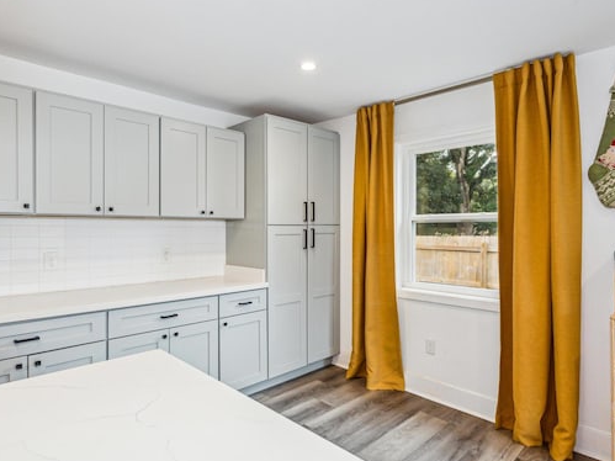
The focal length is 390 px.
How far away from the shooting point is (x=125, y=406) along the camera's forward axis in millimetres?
991

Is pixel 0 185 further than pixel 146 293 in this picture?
No

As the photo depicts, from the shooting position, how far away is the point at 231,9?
73.8 inches

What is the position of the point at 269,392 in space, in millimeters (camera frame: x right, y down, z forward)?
(-314, 1327, 3159)

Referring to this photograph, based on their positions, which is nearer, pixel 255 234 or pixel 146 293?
pixel 146 293

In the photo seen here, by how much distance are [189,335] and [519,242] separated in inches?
88.6

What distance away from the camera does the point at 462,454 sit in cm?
234

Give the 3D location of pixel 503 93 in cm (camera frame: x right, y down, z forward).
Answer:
(129, -91, 256)

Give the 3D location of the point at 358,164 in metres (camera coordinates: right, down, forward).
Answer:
(0.45, -0.59, 3.44)

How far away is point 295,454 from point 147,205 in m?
2.34

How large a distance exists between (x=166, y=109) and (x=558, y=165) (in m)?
2.84

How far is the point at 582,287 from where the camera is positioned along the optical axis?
2346 millimetres

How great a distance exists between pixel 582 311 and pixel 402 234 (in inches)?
54.1

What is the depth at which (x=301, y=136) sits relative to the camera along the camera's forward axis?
339 cm

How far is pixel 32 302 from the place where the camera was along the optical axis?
7.32 ft

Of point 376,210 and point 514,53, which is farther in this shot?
point 376,210

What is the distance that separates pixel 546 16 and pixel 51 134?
9.24 feet

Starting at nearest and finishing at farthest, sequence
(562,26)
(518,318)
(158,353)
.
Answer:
(158,353)
(562,26)
(518,318)

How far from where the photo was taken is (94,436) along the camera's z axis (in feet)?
2.76

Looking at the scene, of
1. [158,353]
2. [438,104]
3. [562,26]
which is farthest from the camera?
[438,104]

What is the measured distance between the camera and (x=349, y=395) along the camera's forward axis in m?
3.11

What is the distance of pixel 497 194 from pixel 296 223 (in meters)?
1.57

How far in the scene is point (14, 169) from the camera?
220 cm
